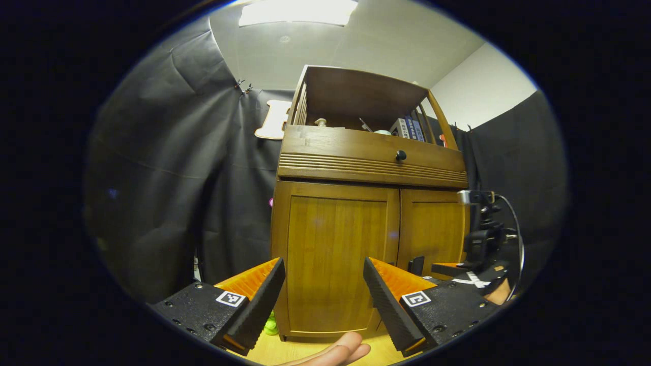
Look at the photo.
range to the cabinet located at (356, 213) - 0.312 meters
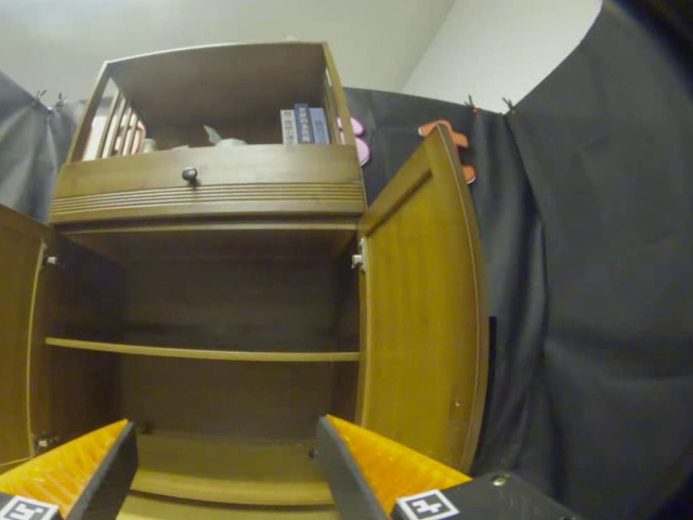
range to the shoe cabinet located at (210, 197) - 0.527 meters
